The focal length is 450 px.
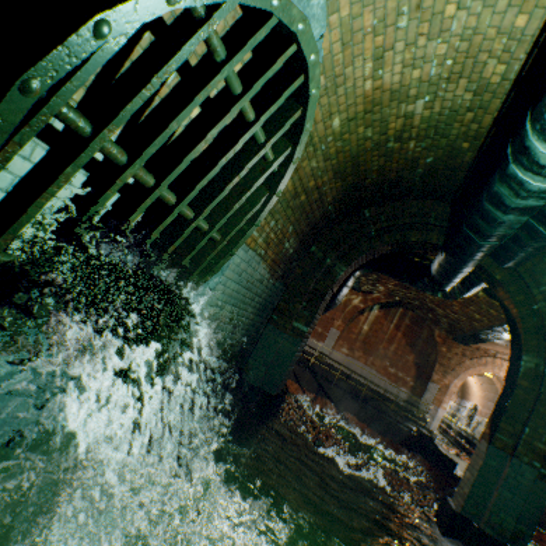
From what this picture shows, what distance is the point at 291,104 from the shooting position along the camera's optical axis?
120 inches

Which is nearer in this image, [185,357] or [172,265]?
[172,265]

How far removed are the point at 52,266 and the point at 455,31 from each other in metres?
3.64

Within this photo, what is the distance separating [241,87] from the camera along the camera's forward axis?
2.45 metres

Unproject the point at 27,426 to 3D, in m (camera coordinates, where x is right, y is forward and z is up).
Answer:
(-1.44, 2.66, -0.89)

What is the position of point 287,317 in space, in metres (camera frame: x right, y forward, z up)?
(0.24, 7.85, -0.74)

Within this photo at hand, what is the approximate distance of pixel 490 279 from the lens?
7.69 metres

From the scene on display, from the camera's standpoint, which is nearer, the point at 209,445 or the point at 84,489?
the point at 84,489

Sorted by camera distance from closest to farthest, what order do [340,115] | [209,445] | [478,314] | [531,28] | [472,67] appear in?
[531,28], [472,67], [340,115], [209,445], [478,314]

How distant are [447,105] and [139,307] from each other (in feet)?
12.6

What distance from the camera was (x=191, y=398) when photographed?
5442mm

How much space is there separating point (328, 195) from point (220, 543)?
447 centimetres

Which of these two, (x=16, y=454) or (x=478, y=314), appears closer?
(x=16, y=454)

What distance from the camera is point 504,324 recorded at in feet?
41.0

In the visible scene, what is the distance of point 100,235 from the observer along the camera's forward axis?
248 centimetres

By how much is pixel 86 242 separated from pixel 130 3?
138 cm

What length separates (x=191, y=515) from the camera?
12.0 feet

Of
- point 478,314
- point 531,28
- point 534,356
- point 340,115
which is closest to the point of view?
point 531,28

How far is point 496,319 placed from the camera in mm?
13131

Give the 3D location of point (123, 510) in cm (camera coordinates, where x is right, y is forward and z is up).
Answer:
(-102, 315, -160)

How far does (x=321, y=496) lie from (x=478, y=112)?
5.19 meters

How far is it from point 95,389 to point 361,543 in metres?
3.97

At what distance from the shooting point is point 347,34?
3494 millimetres
